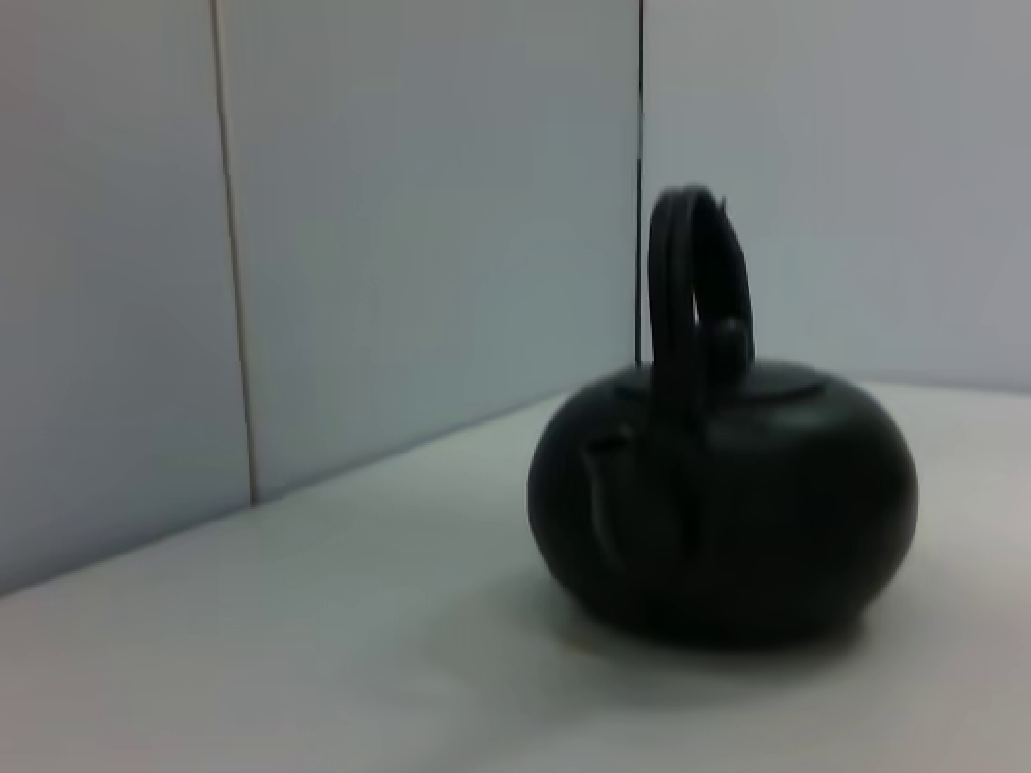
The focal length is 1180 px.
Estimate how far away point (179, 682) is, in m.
0.405
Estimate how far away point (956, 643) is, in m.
0.399
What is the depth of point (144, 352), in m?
0.538
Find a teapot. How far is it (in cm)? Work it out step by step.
Position in the image: (721, 502)
Edge pixels: (602, 379), (913, 532)
Size in the image = sqrt((913 - 602)^2 + (532 - 379)^2) = 347 px
Physical size: about 11.6 cm
Depth = focal length * physical size / size in the image = 1180 * 11.6 / 347 = 39.4 cm
